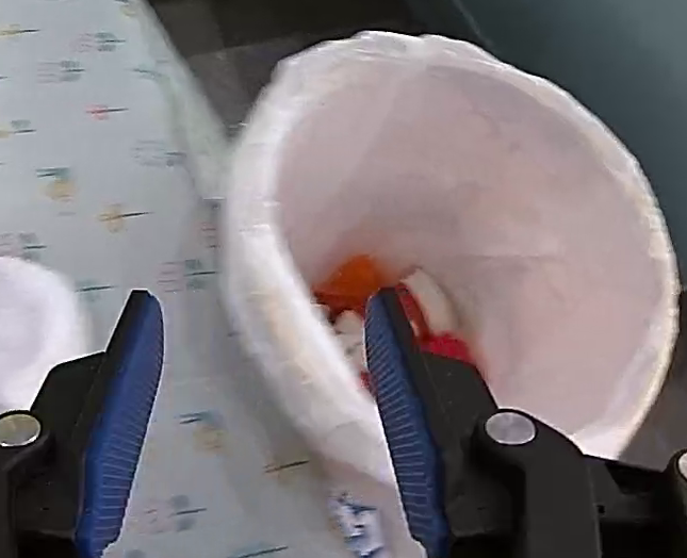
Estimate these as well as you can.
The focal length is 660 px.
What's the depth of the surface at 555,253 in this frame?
42.7 centimetres, roughly.

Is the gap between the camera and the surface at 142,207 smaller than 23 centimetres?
no

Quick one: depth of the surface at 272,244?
That's 27.4 centimetres.

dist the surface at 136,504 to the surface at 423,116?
roughly 27.6 centimetres

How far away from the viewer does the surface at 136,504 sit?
Around 24.8 centimetres.

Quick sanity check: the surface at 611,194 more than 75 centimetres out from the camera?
no

